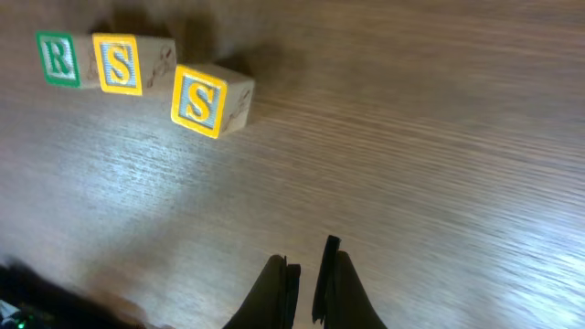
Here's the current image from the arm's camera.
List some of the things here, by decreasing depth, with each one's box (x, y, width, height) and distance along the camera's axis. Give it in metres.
- wooden letter block: [36, 31, 64, 58]; 0.178 m
- wooden letter block: [93, 34, 83, 62]; 0.164 m
- wooden letter block: [171, 65, 83, 73]; 0.156 m

